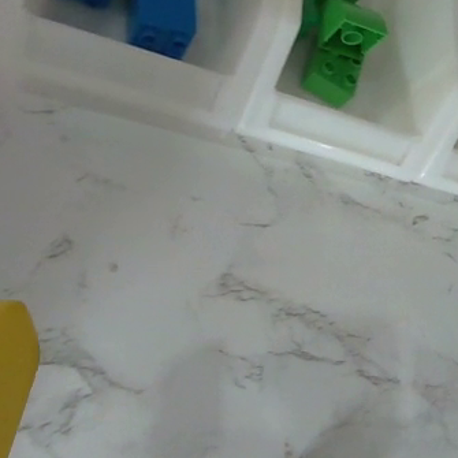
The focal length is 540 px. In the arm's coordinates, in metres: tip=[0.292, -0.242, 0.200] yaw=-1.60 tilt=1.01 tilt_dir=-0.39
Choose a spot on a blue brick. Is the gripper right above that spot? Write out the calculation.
Blue brick: pixel (162, 23)
Spot straight below the gripper: (107, 366)
Error right in the picture ≈ -0.003 m
Error up in the picture ≈ 0.169 m
Picture right, in the arm's axes = (cos(yaw), sin(yaw)) = (cos(-1.60), sin(-1.60)) = (-0.029, -1.000)
Picture up, in the arm's axes = (-sin(yaw), cos(yaw)) = (1.000, -0.029)
Move = error right × picture right + error up × picture up = -0.003 × (-0.029, -1.000) + 0.169 × (1.000, -0.029) = (0.169, -0.002) m
Goal = tip + move = (0.292, -0.242) + (0.169, -0.002) = (0.461, -0.244) m
Distance to move = √(0.169² + (-0.002)²) = 0.169 m
Lined up (within 0.02 m)? 0.169 ≥ 0.02, so no
